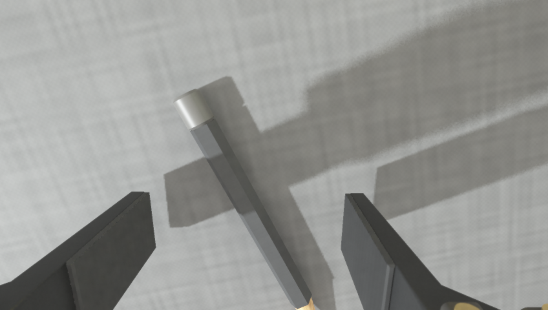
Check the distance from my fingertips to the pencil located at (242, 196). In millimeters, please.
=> About 11mm.
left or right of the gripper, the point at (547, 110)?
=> Right.
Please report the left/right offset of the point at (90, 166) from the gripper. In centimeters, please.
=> Left 6.1cm.
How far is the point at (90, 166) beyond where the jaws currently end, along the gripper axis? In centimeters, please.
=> About 0.7cm.
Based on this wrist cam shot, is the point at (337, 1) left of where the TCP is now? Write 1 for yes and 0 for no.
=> 0
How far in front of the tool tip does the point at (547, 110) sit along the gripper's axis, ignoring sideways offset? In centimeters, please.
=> About 1.4cm.
